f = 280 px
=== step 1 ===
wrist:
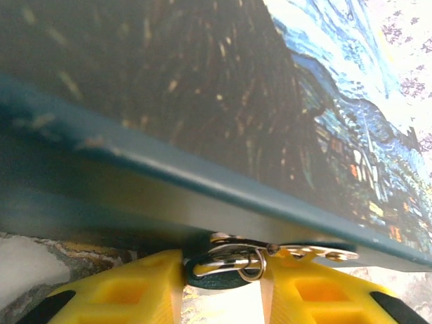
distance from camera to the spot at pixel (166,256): 3.3 inches
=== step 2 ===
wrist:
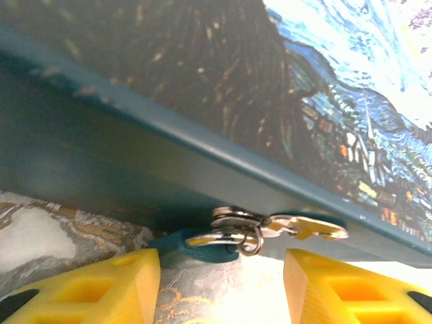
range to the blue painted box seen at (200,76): 1.7 inches
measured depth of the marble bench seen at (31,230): 3.3 inches
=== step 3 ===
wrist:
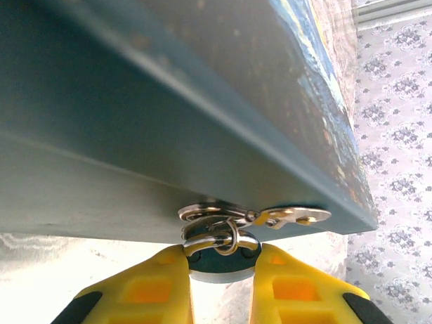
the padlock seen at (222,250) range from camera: 3.2 inches
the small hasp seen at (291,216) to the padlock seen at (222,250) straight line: 0.9 inches
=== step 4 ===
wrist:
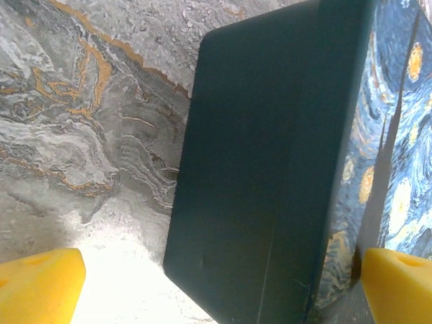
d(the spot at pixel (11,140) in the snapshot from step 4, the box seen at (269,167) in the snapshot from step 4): 3.2 inches
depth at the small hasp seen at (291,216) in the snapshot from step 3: 3.2 inches
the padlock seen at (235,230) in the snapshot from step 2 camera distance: 2.9 inches
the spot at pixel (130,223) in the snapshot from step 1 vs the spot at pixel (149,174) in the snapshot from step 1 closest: The spot at pixel (149,174) in the snapshot from step 1
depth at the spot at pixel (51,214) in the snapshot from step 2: 3.5 inches
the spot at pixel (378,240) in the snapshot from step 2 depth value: 2.7 inches
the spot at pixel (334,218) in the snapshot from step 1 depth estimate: 2.4 inches
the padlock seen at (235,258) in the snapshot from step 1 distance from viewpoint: 3.1 inches
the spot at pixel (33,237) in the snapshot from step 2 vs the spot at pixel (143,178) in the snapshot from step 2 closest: The spot at pixel (143,178) in the snapshot from step 2
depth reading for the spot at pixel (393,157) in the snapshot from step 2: 3.1 inches
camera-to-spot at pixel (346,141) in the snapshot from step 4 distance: 2.7 inches
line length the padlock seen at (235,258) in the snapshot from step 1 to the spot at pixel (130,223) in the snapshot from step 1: 1.2 inches
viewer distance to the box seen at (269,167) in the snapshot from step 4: 3.4 inches
